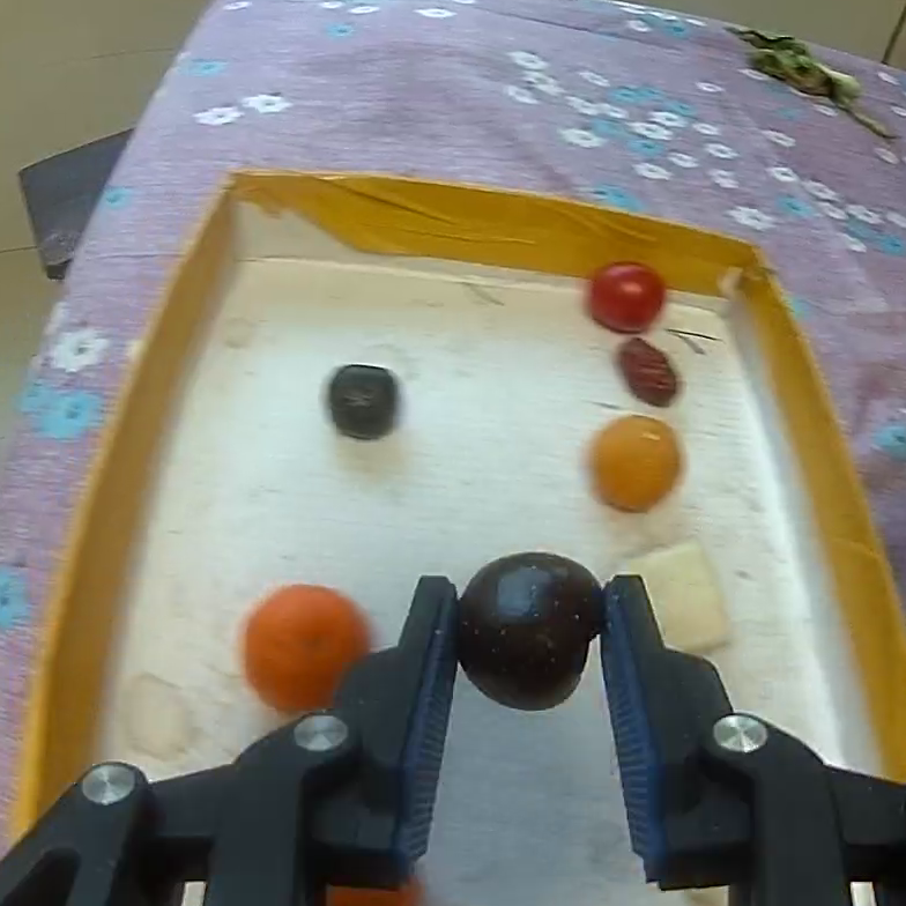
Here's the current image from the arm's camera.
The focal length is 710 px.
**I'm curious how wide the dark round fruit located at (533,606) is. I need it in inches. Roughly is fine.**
1 inch

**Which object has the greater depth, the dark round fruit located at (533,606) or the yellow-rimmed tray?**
the yellow-rimmed tray

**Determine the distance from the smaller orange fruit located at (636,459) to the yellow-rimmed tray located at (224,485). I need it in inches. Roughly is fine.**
5 inches

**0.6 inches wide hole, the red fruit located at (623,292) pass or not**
no

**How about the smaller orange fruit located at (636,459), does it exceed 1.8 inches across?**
no

